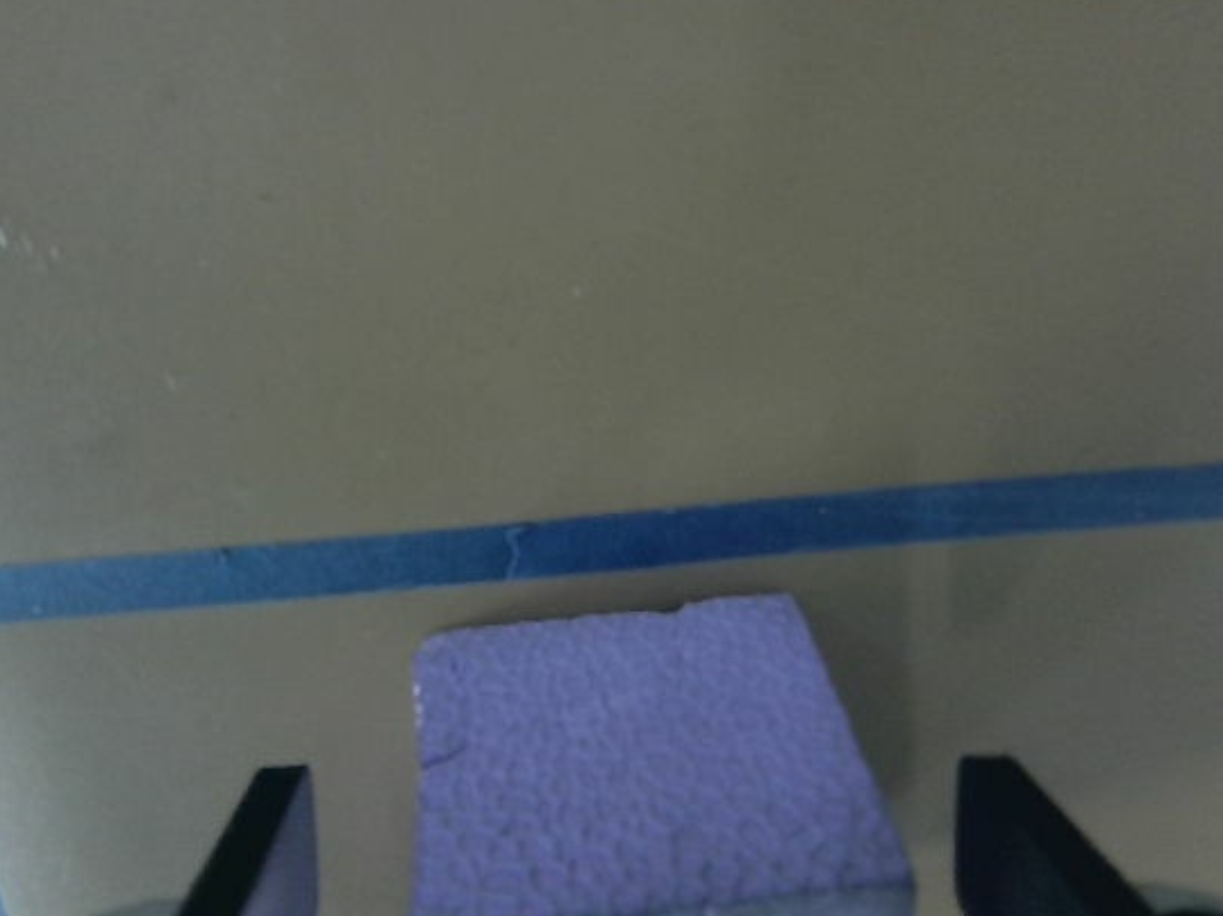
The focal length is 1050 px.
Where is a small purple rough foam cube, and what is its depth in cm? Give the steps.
Pixel: (646, 780)
Opposite edges: (421, 772), (869, 772)
Apparent span = 869 - 421 = 448 px
Real span ~ 5.7 cm
Depth = focal length * real span / apparent span = 1050 * 5.7 / 448 = 13.4 cm
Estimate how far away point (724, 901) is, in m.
0.115
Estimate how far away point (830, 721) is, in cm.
13.8
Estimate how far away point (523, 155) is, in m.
0.142
